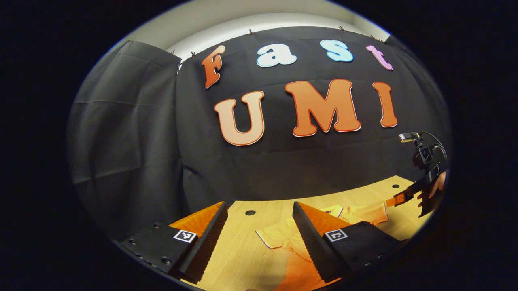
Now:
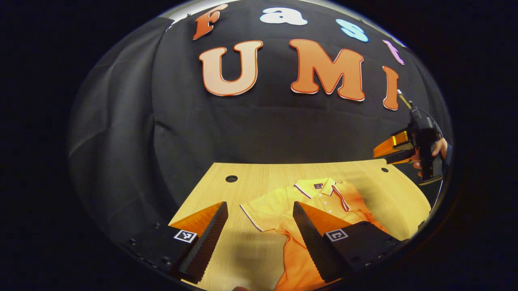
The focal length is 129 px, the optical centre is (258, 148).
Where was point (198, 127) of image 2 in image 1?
[220, 171]
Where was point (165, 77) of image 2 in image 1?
[189, 127]
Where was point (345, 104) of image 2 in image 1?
[343, 137]
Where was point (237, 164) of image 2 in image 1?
[255, 201]
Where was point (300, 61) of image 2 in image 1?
[297, 106]
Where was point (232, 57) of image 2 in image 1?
[241, 108]
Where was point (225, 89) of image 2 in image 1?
[240, 140]
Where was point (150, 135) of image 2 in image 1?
[178, 175]
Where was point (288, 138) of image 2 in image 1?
[297, 175]
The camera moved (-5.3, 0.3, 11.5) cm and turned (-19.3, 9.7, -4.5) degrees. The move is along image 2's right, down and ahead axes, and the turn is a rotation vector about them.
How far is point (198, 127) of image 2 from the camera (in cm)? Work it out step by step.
Match in image 1: (220, 171)
Lens distortion: too large to triangulate
Depth ≈ 59.4 cm
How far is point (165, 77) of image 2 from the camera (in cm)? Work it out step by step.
Match in image 1: (189, 127)
Lens distortion: too large to triangulate
Depth ≈ 45.0 cm
